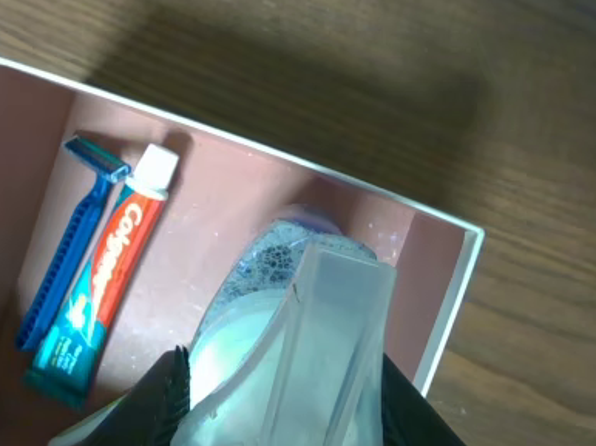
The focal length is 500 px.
How far away from the viewer does the frosted cap sit (centimeters)? Reply in plain English.
The distance from the camera to the frosted cap is 24.1 cm.
Can u tell how long the toothpaste tube is
(Unit: centimeters) Reply in plain English.
A ruler laid along the toothpaste tube would read about 14.2 cm.
What's the distance from my viewpoint to the toothpaste tube (centimeters)? Reply in plain English.
The range from the camera to the toothpaste tube is 25.7 cm.
What depth would a depth sensor at the camera report for the blue razor (centimeters)? Reply in plain English.
The depth at the blue razor is 23.7 cm.
In the real world, how wide is the toothpaste tube (centimeters)? Reply in plain English.
The width across the toothpaste tube works out to 2.5 cm.
How far from the blue razor at 113,170 is the frosted cap at 158,162 (centimeters)? Reply in plain English.
The frosted cap at 158,162 and the blue razor at 113,170 sit about 2.1 cm from each other.
